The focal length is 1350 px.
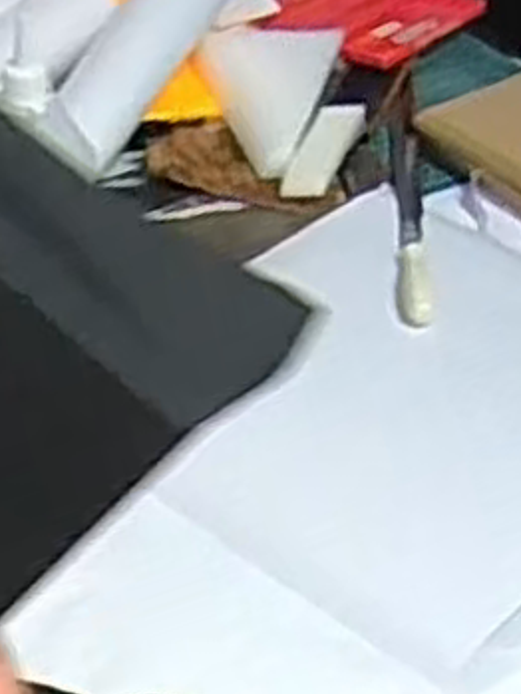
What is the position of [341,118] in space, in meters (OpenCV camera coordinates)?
(0.060, -0.169, 1.032)

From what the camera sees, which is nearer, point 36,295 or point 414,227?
point 36,295

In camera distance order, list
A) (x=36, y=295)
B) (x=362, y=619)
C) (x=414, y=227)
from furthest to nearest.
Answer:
1. (x=414, y=227)
2. (x=362, y=619)
3. (x=36, y=295)

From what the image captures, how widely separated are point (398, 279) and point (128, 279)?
0.632 m

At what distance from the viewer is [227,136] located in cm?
100.2

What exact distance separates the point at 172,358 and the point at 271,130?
0.768 meters

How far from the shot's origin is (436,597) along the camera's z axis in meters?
0.670

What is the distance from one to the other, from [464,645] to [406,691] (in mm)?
36

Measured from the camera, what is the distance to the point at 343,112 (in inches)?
40.88

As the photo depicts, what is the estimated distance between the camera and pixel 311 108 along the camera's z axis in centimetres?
104.2

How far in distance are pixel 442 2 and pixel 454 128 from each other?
0.221 meters

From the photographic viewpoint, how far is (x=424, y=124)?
1027mm

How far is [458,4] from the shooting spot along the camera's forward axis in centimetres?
117.7

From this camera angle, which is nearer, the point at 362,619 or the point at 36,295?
the point at 36,295

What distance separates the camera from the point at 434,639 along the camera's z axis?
65.9 centimetres

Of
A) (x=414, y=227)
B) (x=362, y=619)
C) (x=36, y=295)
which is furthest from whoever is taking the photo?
(x=414, y=227)

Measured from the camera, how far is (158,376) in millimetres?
251

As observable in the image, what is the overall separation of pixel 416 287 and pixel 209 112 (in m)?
0.254

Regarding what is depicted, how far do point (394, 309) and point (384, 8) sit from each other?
0.419 metres

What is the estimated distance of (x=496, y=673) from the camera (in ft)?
2.091

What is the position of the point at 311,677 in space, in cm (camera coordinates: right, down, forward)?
(2.6, 16.6, 66.5)

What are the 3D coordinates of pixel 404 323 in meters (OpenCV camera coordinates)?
(0.089, -0.014, 0.839)
